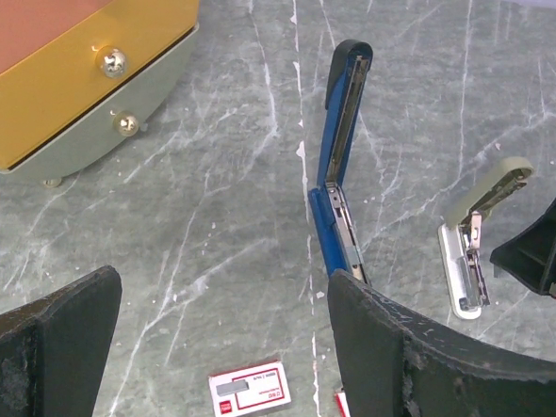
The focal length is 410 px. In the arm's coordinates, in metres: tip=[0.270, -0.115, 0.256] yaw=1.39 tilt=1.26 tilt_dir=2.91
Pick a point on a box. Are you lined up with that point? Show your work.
Box: pixel (249, 392)
Spot straight below the gripper: (185, 342)
Gap right in the picture ≈ 0.058 m
Gap up in the picture ≈ -0.043 m
Picture right, in the arm's axes = (cos(yaw), sin(yaw)) = (cos(1.39), sin(1.39)) = (0.180, 0.984)
Picture up, in the arm's axes = (-sin(yaw), cos(yaw)) = (-0.984, 0.180)
Move = gap right · picture right + gap up · picture up = 0.058 · (0.180, 0.984) + (-0.043) · (-0.984, 0.180) = (0.053, 0.049) m
Goal = tip + move = (0.270, -0.115) + (0.053, 0.049) = (0.323, -0.066) m
Distance to move = √(0.053² + 0.049²) = 0.072 m
Lined up (within 0.02 m)? 0.072 ≥ 0.02, so no
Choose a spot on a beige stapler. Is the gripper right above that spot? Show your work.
Beige stapler: pixel (474, 245)
Spot straight below the gripper: (185, 342)
Gap right in the picture ≈ 0.288 m
Gap up in the picture ≈ 0.102 m
Picture right, in the arm's axes = (cos(yaw), sin(yaw)) = (cos(1.39), sin(1.39)) = (0.180, 0.984)
Picture up, in the arm's axes = (-sin(yaw), cos(yaw)) = (-0.984, 0.180)
Move = gap right · picture right + gap up · picture up = 0.288 · (0.180, 0.984) + 0.102 · (-0.984, 0.180) = (-0.049, 0.302) m
Goal = tip + move = (0.270, -0.115) + (-0.049, 0.302) = (0.221, 0.187) m
Distance to move = √((-0.049)² + 0.302²) = 0.306 m
Lined up (within 0.02 m)? 0.306 ≥ 0.02, so no
